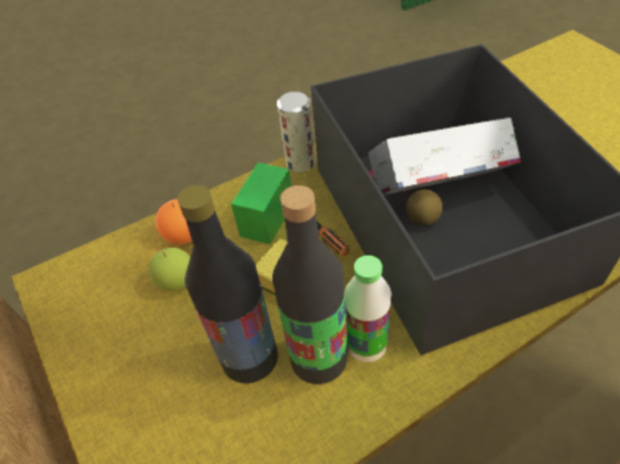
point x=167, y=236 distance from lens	82.1cm
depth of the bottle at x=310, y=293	53.4cm
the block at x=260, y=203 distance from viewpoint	79.7cm
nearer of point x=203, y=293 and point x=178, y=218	Point x=203, y=293
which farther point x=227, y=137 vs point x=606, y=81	Point x=227, y=137
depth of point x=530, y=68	111.9cm
